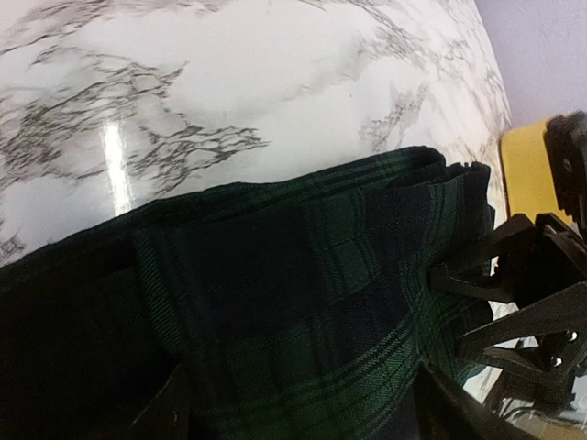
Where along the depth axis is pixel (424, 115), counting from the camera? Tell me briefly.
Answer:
It's 25.0cm away.
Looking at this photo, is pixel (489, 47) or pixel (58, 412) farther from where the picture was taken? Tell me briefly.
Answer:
The farther one is pixel (489, 47).
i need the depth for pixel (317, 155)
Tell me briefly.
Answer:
That's 17.3cm.
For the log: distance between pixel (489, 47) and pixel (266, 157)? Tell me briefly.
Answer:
56.3cm
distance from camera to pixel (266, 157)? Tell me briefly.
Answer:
Looks like 15.3cm.
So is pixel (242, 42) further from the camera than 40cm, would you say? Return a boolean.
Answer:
false
